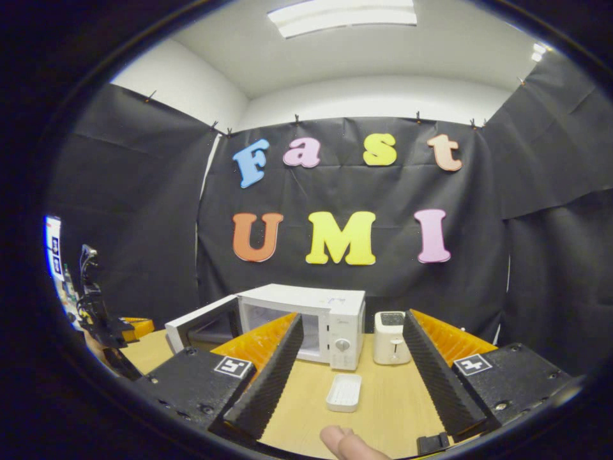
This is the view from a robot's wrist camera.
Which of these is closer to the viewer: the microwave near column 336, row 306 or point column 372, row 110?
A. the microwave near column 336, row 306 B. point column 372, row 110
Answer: A
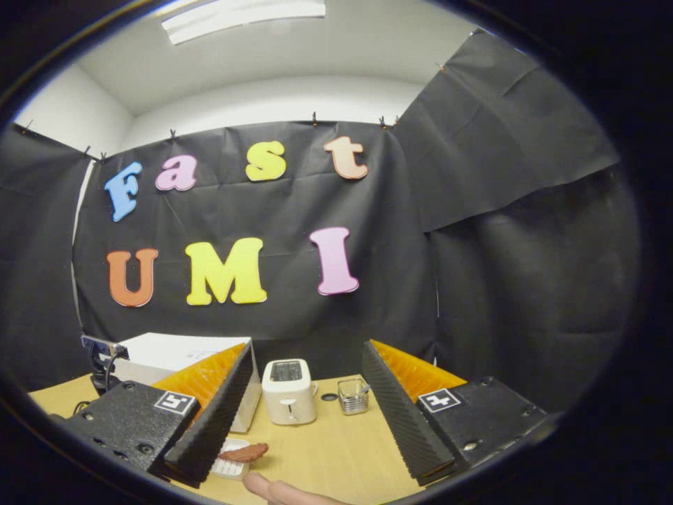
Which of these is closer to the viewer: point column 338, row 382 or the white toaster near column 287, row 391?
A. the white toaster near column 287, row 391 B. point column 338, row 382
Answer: A
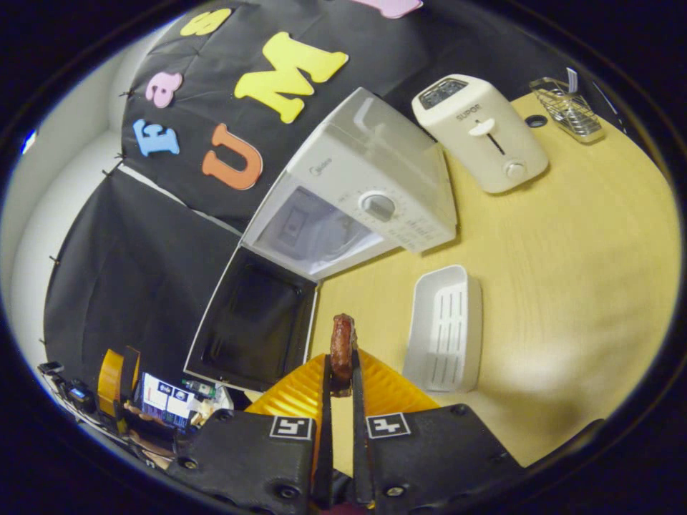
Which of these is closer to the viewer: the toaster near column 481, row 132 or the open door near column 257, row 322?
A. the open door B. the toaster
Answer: B
